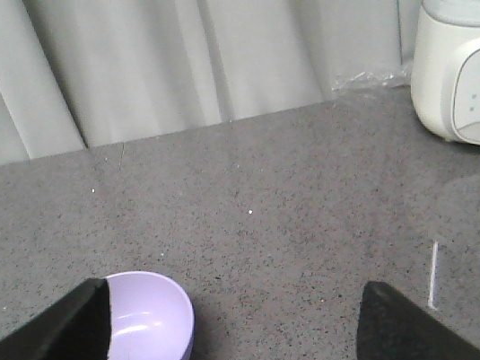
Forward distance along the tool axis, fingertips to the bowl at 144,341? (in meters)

0.233 m

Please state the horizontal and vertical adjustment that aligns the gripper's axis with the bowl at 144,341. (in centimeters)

8.3 cm left, then 19.4 cm down

